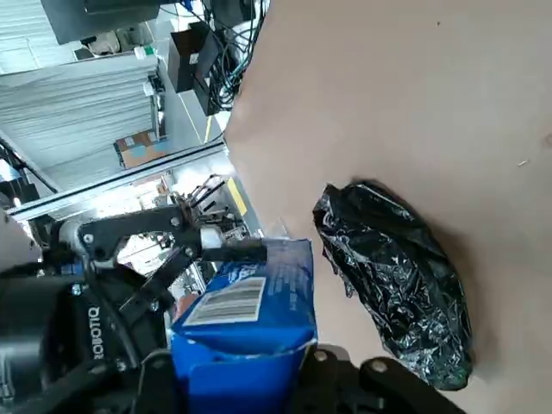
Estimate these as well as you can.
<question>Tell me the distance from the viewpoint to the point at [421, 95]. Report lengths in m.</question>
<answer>0.459 meters</answer>
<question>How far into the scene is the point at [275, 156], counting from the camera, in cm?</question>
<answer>94.0 centimeters</answer>
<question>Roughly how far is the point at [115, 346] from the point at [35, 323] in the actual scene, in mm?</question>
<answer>48 millimeters</answer>
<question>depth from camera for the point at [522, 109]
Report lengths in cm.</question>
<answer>35.8 centimeters</answer>
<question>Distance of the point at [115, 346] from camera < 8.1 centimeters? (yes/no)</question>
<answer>No</answer>
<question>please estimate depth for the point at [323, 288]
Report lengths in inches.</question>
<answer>39.2 inches</answer>
